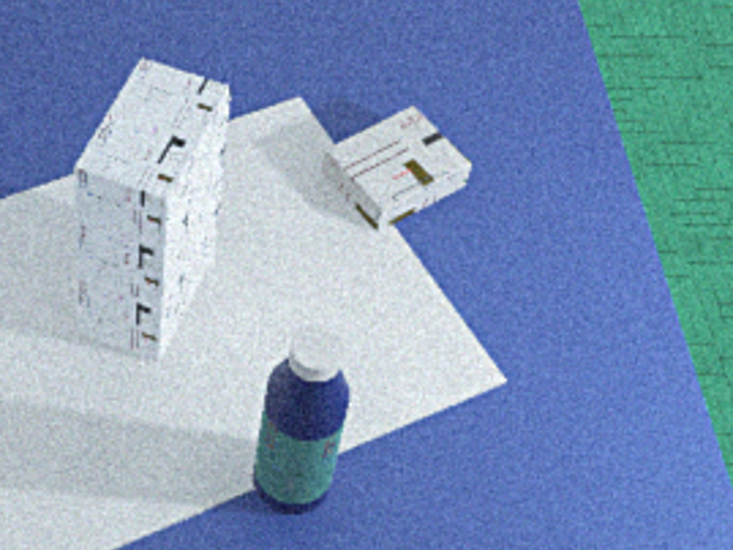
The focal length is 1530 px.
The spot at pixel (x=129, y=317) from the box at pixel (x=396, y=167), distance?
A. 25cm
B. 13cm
A. 25cm

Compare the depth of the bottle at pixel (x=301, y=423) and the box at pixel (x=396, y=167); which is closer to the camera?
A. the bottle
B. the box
A. the bottle

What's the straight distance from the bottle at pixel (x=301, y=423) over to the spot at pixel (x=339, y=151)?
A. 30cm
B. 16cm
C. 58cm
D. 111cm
A. 30cm

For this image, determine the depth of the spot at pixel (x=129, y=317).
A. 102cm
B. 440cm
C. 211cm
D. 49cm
A. 102cm

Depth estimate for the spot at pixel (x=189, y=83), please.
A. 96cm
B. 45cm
A. 96cm

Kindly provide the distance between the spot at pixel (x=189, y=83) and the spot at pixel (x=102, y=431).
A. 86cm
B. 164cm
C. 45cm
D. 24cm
D. 24cm

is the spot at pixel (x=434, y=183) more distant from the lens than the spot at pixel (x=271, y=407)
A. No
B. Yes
B. Yes

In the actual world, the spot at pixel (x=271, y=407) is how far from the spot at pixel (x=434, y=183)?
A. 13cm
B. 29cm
B. 29cm

